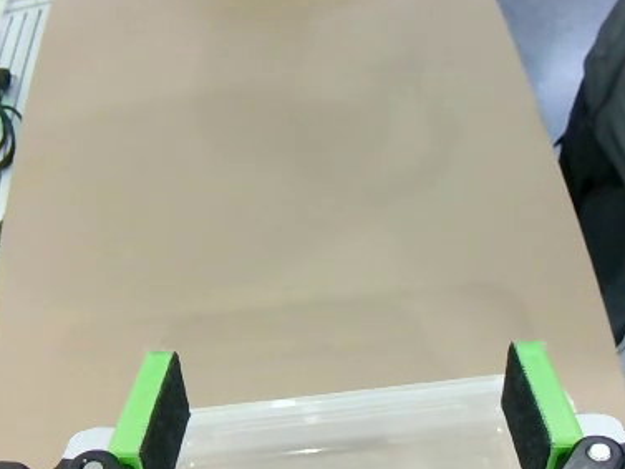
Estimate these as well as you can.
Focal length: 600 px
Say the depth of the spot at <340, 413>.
41.0 cm
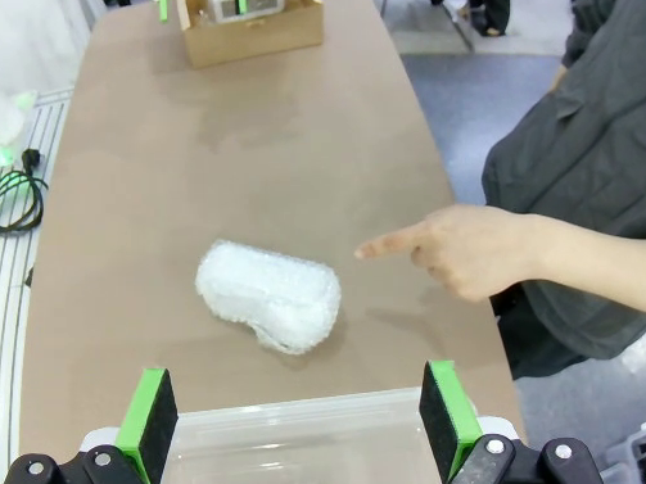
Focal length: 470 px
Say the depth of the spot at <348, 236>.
60.1 cm
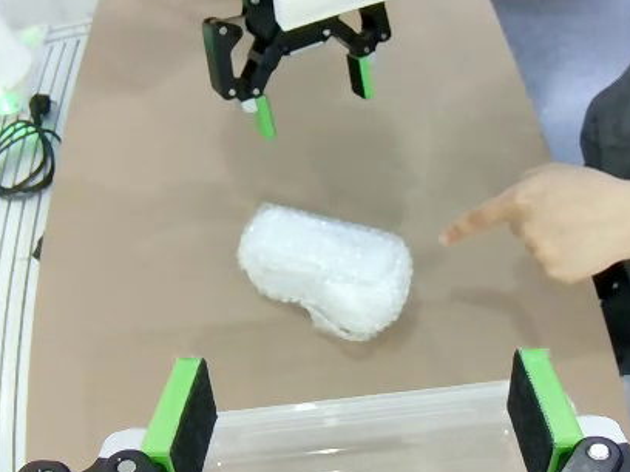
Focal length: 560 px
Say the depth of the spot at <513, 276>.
53.9 cm
